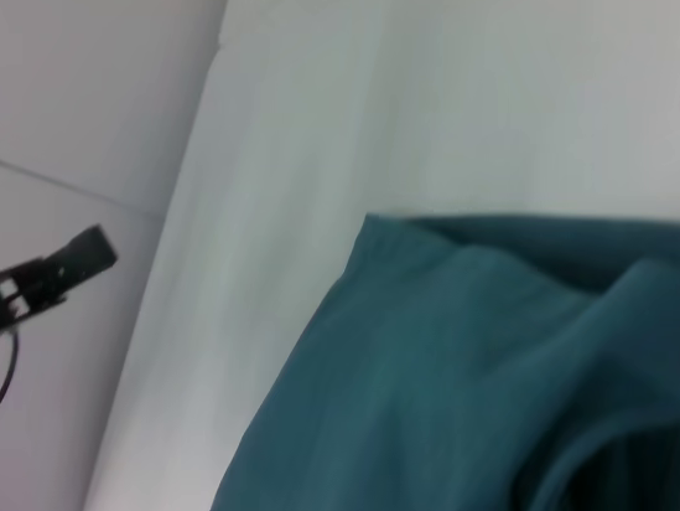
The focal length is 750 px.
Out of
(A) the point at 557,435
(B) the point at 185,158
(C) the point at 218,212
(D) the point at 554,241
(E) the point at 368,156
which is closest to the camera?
(A) the point at 557,435

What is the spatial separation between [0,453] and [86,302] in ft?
0.605

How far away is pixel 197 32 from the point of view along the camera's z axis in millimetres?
956

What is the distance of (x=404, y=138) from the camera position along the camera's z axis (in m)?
0.436

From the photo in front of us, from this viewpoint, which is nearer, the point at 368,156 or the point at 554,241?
the point at 554,241

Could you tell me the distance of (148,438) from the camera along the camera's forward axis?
2.311 ft

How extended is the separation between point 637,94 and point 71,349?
0.736 metres

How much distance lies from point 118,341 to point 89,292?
67mm

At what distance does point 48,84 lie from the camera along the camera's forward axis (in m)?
0.868

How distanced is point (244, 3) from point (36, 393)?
0.493m

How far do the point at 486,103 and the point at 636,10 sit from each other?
0.288ft

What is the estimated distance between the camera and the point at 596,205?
0.289 m

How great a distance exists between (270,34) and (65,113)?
299mm

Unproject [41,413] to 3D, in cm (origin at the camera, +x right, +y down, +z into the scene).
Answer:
(-33.3, 17.6, 84.7)

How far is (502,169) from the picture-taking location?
0.346 metres

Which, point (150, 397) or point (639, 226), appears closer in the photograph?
point (639, 226)

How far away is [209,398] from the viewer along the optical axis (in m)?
0.590

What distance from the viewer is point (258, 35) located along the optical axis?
75.9 centimetres

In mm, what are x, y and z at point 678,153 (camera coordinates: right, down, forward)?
(118, -36, 263)

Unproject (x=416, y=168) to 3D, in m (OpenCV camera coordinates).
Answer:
(0.042, -0.048, 0.414)

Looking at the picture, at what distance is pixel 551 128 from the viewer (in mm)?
325

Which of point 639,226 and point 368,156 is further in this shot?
point 368,156

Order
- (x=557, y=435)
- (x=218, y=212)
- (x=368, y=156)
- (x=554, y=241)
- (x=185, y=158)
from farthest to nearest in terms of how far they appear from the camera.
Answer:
(x=185, y=158) → (x=218, y=212) → (x=368, y=156) → (x=554, y=241) → (x=557, y=435)
